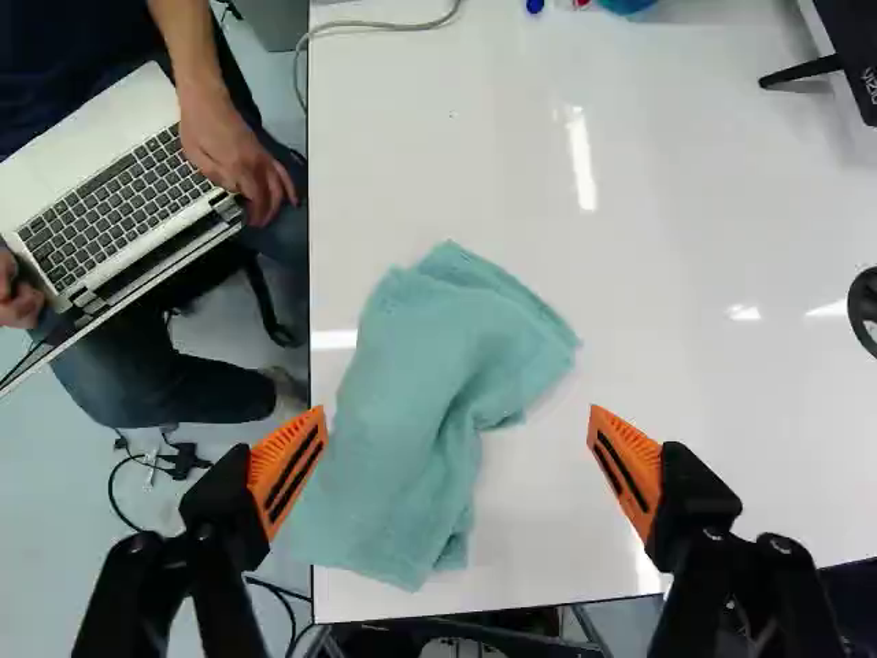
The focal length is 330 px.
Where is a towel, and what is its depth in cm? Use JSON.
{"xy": [432, 398], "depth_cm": 21.5}
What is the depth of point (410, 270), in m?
0.255
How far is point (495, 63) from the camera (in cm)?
31.8
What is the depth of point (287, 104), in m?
1.183
